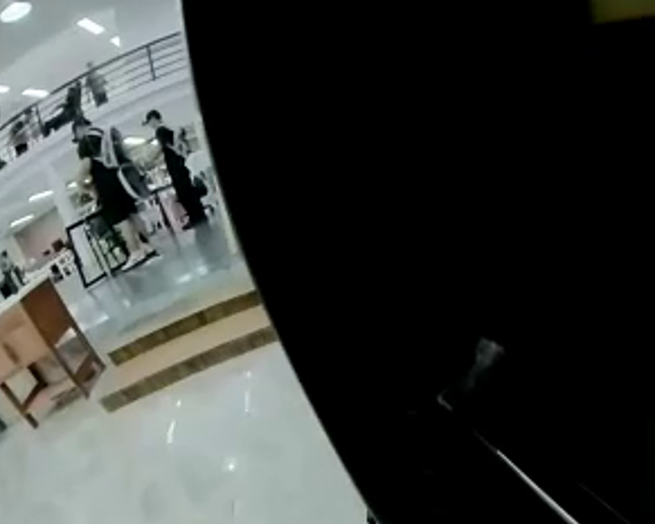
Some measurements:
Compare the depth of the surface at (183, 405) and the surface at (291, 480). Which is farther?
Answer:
The surface at (183, 405).
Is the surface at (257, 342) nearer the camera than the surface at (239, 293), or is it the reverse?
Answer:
The surface at (257, 342).
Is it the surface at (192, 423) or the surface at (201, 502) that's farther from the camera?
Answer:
The surface at (192, 423).
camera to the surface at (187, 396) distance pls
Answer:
Approx. 1.76 meters.
